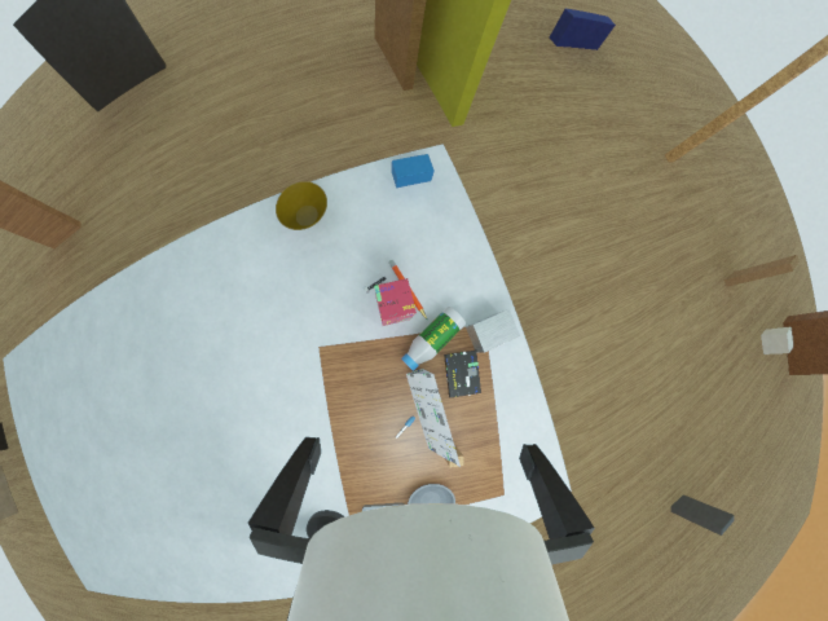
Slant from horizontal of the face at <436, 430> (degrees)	76 deg
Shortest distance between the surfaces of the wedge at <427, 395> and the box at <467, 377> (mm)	31 mm
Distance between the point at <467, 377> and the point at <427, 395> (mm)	110 mm
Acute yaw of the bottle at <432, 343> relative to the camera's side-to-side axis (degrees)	45 deg
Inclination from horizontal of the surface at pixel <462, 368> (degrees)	0 deg
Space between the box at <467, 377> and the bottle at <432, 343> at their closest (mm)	15 mm
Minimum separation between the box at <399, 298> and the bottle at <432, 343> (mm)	30 mm
